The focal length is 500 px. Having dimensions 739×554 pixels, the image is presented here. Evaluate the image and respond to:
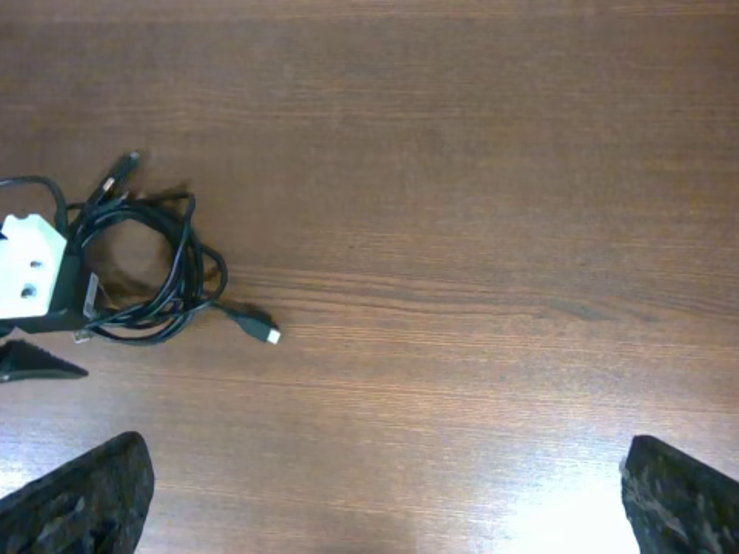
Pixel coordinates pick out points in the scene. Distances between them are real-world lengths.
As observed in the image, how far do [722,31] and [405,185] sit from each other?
31.5 cm

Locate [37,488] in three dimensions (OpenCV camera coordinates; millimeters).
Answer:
(-47, 30, 72)

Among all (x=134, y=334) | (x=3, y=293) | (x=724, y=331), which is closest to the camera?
(x=3, y=293)

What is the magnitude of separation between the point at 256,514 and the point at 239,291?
0.202 meters

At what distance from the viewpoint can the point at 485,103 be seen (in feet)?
1.475

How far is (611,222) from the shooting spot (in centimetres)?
43.1

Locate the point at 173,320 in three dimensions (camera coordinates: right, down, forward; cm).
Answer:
(-17.6, 4.0, 45.6)

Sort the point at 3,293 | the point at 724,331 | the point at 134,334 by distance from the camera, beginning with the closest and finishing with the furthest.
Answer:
1. the point at 3,293
2. the point at 724,331
3. the point at 134,334

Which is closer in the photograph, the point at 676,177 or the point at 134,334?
the point at 676,177

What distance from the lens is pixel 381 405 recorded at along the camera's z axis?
444 mm

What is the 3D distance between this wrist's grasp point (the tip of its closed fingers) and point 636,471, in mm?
45

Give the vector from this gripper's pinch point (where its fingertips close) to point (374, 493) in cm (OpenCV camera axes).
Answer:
(0.1, 15.7, 34.6)

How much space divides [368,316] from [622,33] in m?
0.344

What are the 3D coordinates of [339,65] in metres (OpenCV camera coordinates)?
(-0.028, -0.198, 0.467)

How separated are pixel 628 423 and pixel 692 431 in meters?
0.053

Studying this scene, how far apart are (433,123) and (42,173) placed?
380 mm

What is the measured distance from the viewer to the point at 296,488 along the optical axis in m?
0.449

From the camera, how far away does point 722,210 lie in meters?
0.421

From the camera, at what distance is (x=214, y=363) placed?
46.3 centimetres

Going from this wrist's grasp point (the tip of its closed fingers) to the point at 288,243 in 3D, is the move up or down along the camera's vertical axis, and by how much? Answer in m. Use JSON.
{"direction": "up", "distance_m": 0.065}

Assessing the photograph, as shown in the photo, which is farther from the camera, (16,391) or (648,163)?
(16,391)

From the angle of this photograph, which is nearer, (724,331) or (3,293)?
(3,293)

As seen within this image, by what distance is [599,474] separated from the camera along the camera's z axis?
1.379 feet

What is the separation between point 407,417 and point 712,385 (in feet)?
0.865

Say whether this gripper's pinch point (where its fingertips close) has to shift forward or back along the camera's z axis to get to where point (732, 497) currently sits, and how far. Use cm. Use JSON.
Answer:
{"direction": "back", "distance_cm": 2.9}

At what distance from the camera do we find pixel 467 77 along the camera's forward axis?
0.453 meters

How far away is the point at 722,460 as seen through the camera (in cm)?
41.0
